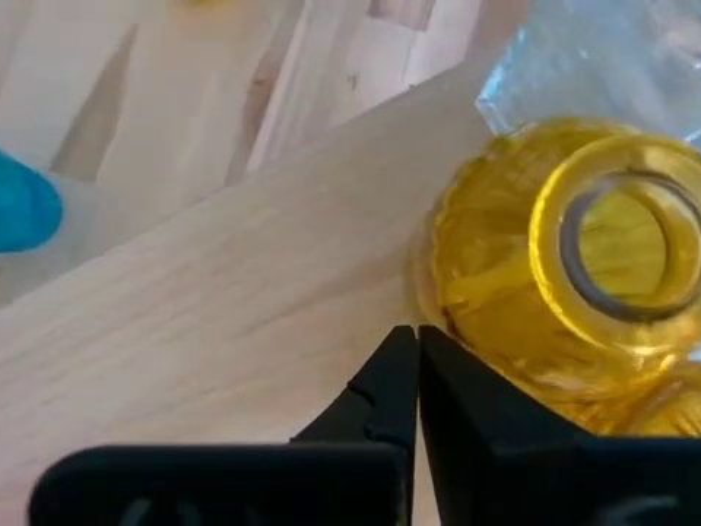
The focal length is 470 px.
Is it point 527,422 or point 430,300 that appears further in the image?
point 430,300

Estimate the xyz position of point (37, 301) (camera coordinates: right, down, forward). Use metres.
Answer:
(-0.109, 0.013, 0.169)

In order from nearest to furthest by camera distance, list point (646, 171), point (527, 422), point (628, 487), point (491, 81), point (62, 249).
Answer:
point (628, 487) → point (527, 422) → point (646, 171) → point (491, 81) → point (62, 249)

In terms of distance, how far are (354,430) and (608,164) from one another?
0.232 ft

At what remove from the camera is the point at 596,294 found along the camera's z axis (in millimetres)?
88

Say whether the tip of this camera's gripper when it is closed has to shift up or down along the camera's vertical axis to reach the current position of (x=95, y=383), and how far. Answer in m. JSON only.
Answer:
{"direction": "down", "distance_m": 0.023}

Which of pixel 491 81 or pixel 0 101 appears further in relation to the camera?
pixel 0 101

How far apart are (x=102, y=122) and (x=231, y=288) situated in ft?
0.746

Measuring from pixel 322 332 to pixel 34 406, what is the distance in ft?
0.331

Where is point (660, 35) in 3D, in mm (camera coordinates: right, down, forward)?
(67, -49, 98)

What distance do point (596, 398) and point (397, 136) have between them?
4.41 inches

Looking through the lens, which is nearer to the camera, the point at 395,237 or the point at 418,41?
the point at 395,237

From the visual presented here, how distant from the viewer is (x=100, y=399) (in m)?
0.165

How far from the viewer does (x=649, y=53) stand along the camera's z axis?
0.329 feet

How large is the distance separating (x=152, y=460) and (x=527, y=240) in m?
0.080

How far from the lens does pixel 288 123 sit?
0.325 metres

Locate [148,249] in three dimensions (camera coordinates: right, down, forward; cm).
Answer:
(-7.1, -0.5, 17.1)

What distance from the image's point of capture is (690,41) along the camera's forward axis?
0.314 ft

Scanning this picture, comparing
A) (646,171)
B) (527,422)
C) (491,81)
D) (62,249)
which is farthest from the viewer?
(62,249)

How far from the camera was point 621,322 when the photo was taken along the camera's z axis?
87mm

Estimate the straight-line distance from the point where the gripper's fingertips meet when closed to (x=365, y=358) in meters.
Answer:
0.060

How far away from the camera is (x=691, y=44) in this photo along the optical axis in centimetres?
9.6

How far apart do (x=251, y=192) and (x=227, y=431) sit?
0.084 m

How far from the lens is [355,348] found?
166 mm

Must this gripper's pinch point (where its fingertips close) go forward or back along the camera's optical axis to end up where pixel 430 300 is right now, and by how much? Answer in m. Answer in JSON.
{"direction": "forward", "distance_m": 0.058}

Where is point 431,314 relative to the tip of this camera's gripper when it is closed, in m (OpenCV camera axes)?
(0.013, -0.001, 0.057)

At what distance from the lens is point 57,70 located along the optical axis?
331 millimetres
